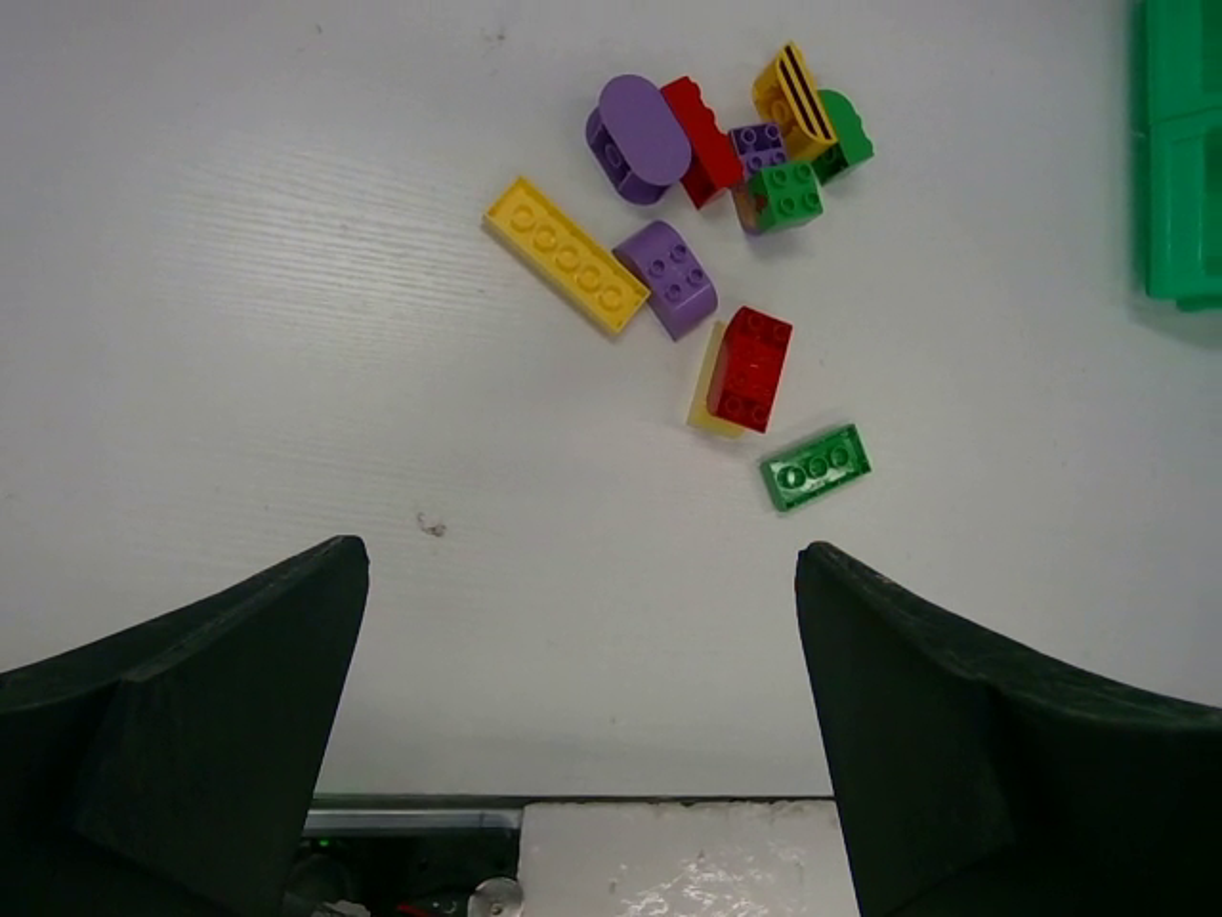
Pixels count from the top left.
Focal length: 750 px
- Want the green brick seen at (829, 459) farther from the image centre? Push it from which side, right or left?
- Left.
- If a tool sweeps the yellow lego seen at (531, 228) rightward in the camera image, does the yellow lego seen at (531, 228) get closer to the green brick seen at (829, 459)?
- Yes.
- Which is safer from a crop that removes the top part of the photo, the green brick seen at (829, 459) or the yellow lego seen at (531, 228)?
- The green brick.
- Suppose a haze effect is added that grows stronger toward the top of the picture; which of the green brick seen at (829, 459) or the red lego seen at (715, 172) looks hazier?
- The red lego.
- Which way, left or right, would the yellow lego seen at (531, 228) travel in the picture if someone kicked it straight at the red lego seen at (715, 172)?
- Right.
